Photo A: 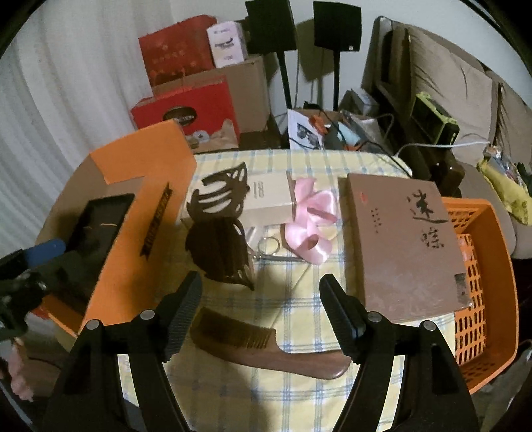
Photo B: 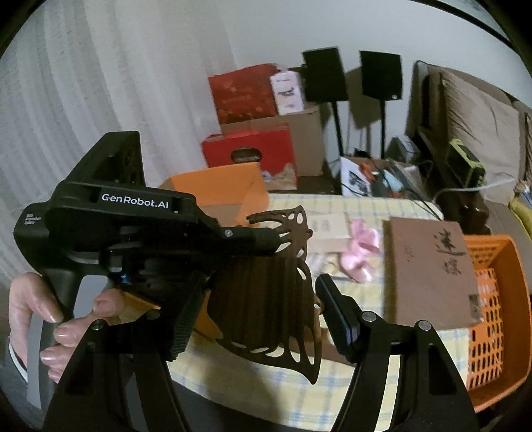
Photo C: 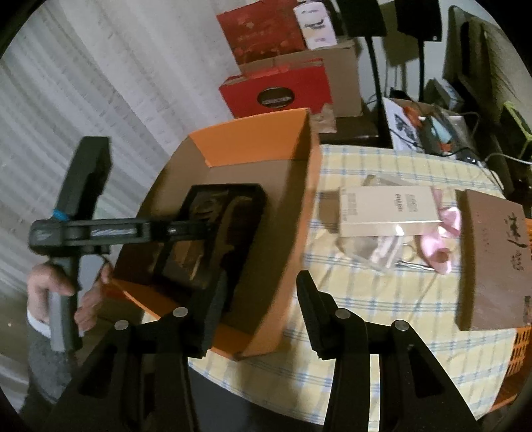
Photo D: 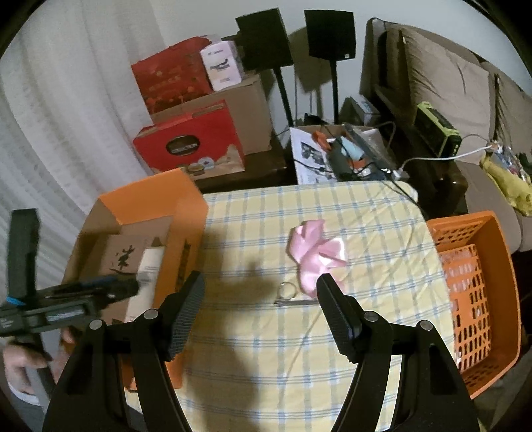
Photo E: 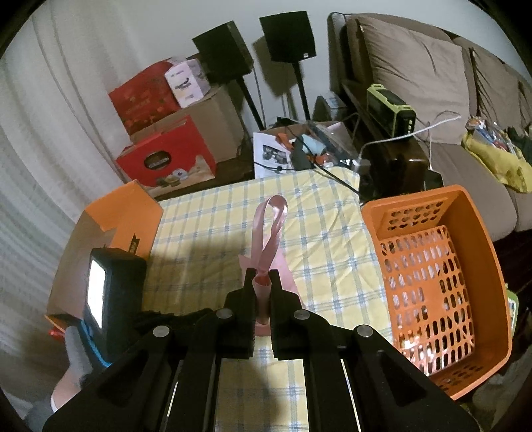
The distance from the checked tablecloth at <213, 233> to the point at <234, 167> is 45cm.
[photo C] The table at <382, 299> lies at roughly 18cm from the camera.
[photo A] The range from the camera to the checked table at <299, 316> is 18cm.
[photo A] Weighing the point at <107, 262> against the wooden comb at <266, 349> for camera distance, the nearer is the point at <107, 262>.
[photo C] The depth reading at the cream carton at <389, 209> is 18cm.
